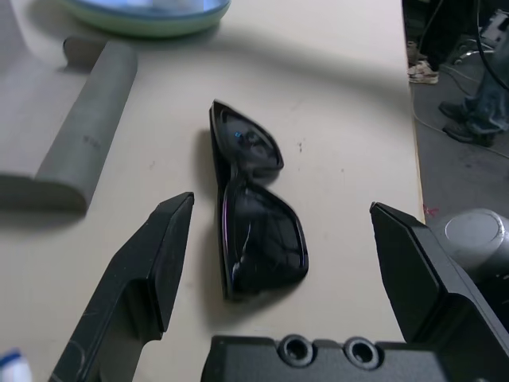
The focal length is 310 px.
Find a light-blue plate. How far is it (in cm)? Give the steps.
Location: (131, 17)
Opposite edges: (79, 18), (220, 18)
Apparent size = 220 - 79 = 141 px
Physical size: about 14.2 cm
Depth = focal length * physical size / apparent size = 310 * 14.2 / 141 = 31.2 cm
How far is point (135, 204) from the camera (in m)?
0.190
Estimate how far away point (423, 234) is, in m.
0.095
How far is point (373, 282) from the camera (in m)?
0.184
